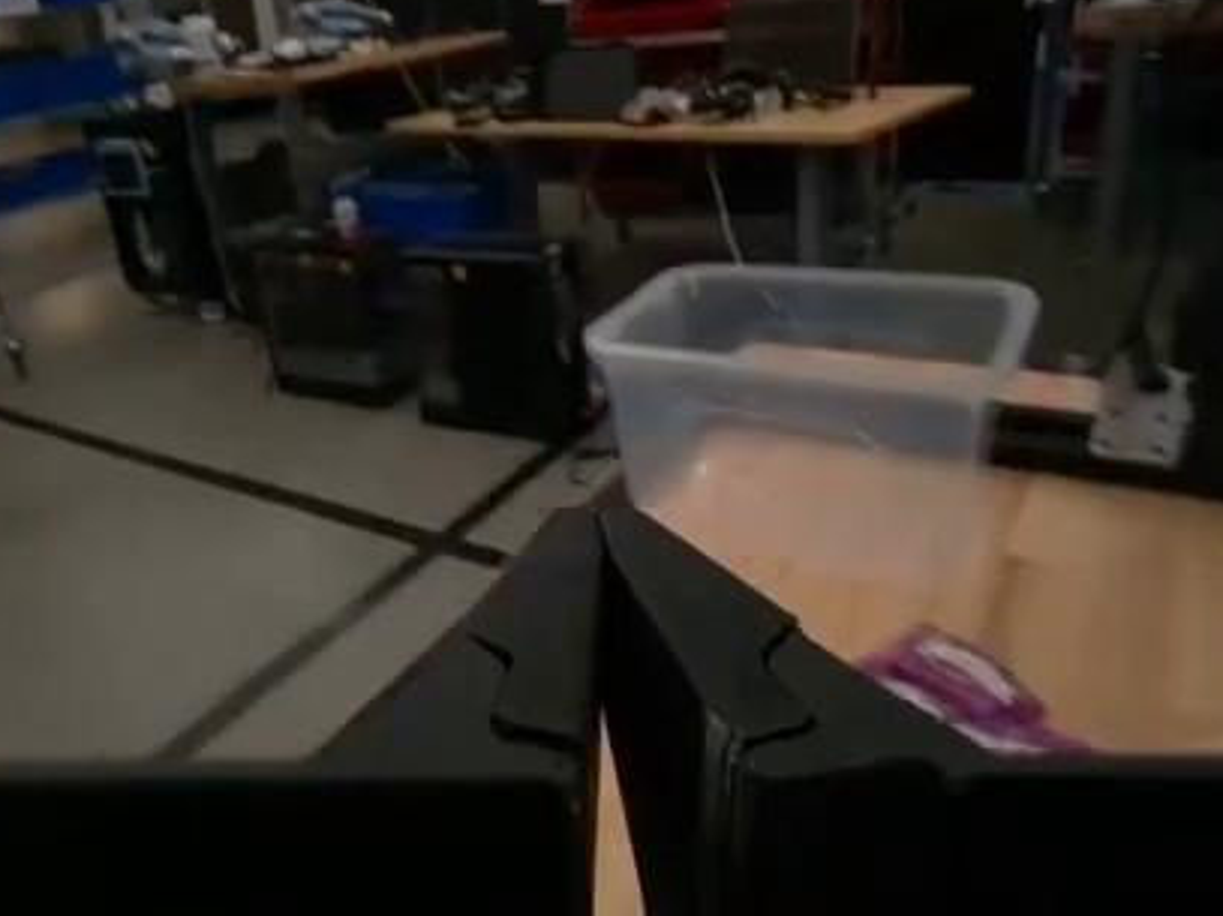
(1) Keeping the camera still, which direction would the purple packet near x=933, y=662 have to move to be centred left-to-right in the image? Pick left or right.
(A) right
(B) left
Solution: (B)
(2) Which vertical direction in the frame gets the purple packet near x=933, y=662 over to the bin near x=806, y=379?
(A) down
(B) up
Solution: (B)
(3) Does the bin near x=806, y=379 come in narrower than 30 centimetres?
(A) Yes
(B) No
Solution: (A)
